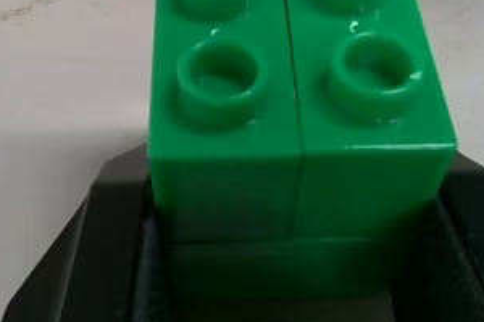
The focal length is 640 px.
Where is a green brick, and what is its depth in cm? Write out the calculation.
Location: (225, 144)
Edges: (152, 90), (294, 90)
Apparent span = 294 - 152 = 142 px
Actual span ≈ 1.6 cm
Depth = focal length × actual span / apparent span = 640 × 1.6 / 142 = 7.2 cm
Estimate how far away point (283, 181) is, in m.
0.071
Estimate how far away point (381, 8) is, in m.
0.081
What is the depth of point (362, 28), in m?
0.078
